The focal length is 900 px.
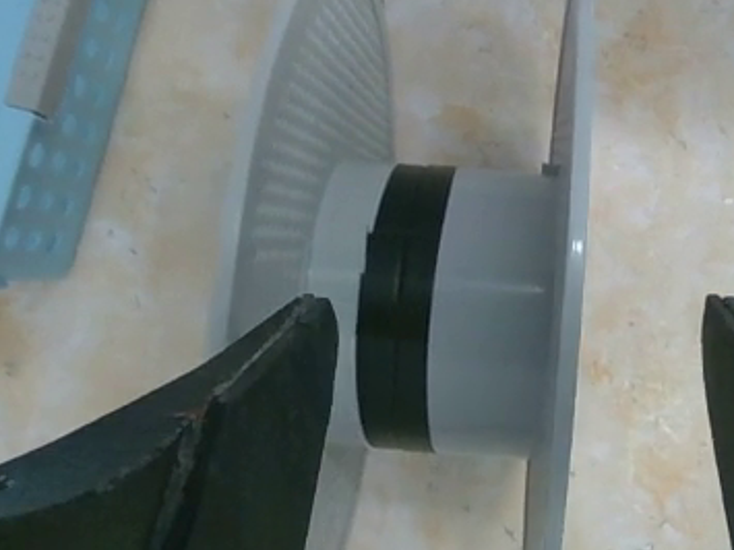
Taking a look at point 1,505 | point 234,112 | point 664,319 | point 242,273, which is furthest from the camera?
point 234,112

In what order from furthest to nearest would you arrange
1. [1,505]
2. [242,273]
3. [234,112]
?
[234,112] → [242,273] → [1,505]

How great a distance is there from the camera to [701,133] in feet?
1.13

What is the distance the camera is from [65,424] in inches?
15.09

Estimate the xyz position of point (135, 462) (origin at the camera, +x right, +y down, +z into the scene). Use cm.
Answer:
(-2.0, 1.7, 8.7)

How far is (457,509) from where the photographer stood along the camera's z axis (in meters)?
0.36

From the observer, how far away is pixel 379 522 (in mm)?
361

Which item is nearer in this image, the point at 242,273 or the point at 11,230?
the point at 242,273

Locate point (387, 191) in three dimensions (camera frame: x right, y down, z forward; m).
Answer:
(0.006, -0.020, 0.217)

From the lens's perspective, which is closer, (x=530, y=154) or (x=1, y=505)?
(x=1, y=505)

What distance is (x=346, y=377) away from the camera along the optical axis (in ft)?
0.70

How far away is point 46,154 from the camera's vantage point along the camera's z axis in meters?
0.33

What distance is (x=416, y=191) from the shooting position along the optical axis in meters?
0.21

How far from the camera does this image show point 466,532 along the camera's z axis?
1.164 feet

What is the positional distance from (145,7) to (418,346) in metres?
0.24

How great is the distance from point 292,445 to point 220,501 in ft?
0.09

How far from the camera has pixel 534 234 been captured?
201 millimetres

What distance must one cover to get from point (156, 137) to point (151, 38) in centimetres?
4.2

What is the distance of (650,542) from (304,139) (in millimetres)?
229

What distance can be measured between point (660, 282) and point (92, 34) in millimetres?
234

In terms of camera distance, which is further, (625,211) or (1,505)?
(625,211)

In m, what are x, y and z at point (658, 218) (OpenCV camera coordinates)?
(0.117, -0.023, 0.346)

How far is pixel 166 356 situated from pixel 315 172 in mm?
185
